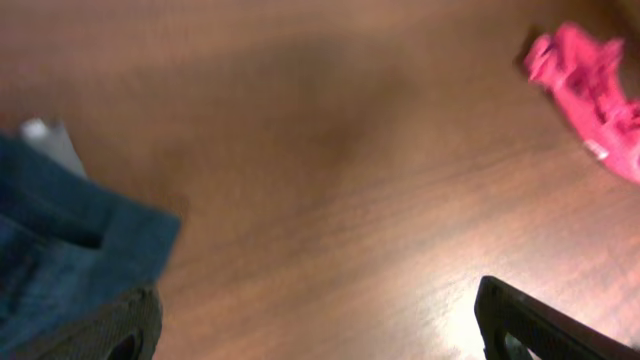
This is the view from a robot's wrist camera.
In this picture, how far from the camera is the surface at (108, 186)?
approximately 13.1 in
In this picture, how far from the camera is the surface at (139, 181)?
approximately 13.5 in
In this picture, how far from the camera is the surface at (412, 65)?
approximately 19.6 in
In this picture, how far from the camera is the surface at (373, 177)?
approximately 16.7 in
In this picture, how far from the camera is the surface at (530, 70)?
approximately 22.1 in
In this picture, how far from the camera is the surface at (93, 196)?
approximately 11.5 in
